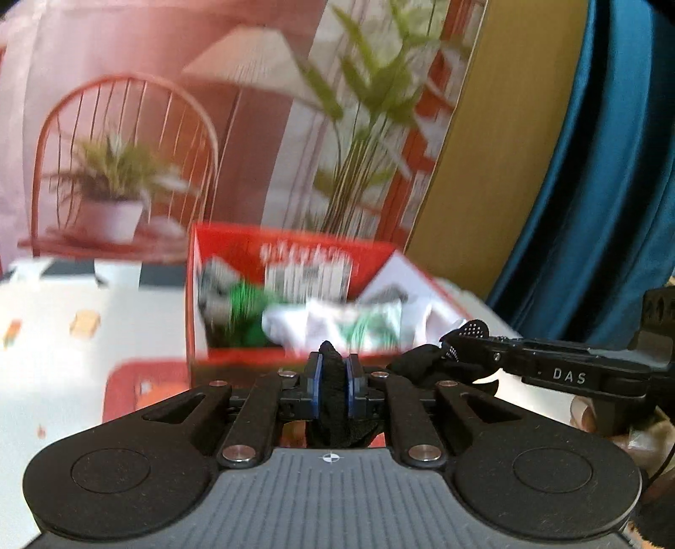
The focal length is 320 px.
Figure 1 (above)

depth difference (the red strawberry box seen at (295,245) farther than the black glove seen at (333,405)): 0.301m
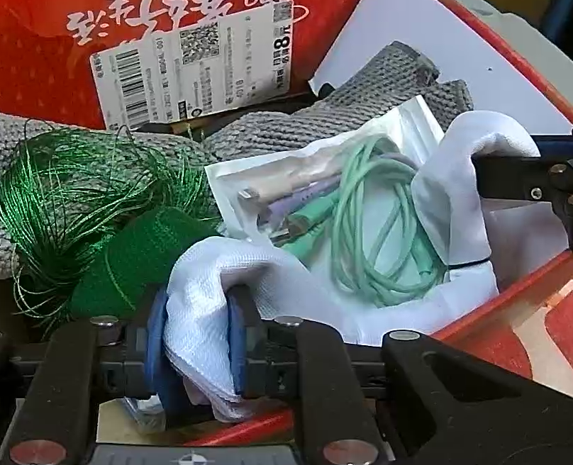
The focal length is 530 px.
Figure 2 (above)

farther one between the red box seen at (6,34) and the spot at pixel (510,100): the spot at pixel (510,100)
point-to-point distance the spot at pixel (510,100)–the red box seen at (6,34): 0.272m
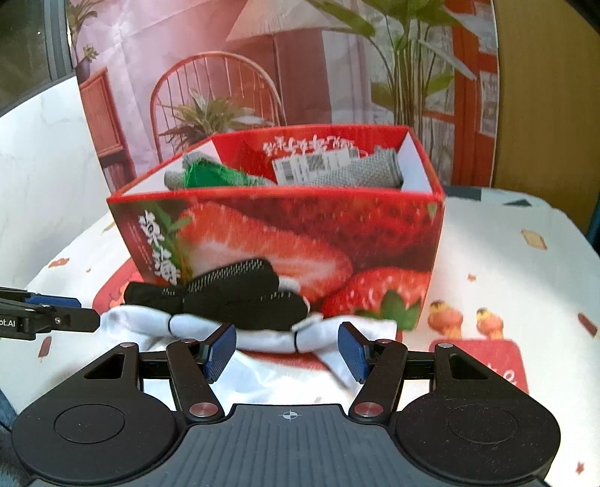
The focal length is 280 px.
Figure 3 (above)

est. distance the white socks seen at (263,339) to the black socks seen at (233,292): 0.046m
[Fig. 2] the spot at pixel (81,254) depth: 0.172m
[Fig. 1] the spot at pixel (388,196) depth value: 0.744m
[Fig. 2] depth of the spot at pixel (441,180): 0.220m
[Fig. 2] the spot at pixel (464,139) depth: 0.217m
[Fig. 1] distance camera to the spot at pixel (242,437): 0.064m
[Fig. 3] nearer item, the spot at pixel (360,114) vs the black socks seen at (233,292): the black socks seen at (233,292)
